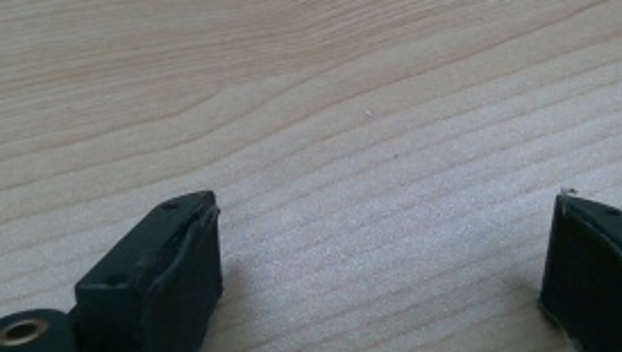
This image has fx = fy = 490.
How much depth separates pixel 618,212 from pixel 532,232, in centimetres? Reply in plain English. Answer: by 3.9 cm
Next, the distance between pixel 618,212 and pixel 532,232. (in centimetres) Reply in plain English. Answer: roughly 4.0 cm
What depth does the camera see pixel 275,305 at, in centimetres? Reply in plain English. Answer: 11.4 cm or so.
please estimate depth for pixel 187,289
(in centimetres) Reply in plain English. Answer: 8.0 cm from the camera.
Distance from pixel 498,235 to pixel 187,289, in centimetres? Reply in plain English. Answer: Looks like 7.8 cm.
Camera-to-pixel 498,235 range, in centimetres? Reply in plain English. Answer: 12.1 cm.
